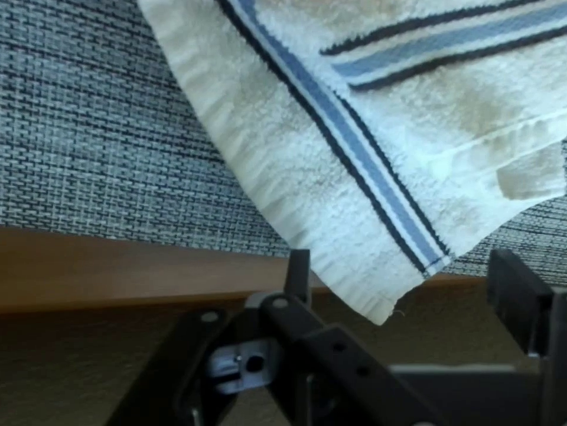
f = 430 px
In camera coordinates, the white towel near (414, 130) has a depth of 140 mm.
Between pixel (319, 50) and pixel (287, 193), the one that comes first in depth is pixel (319, 50).
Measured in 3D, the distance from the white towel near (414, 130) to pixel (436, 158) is 13 mm.
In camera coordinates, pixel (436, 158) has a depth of 144 mm.
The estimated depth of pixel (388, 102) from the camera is 138 mm.
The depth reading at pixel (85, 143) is 150 mm.
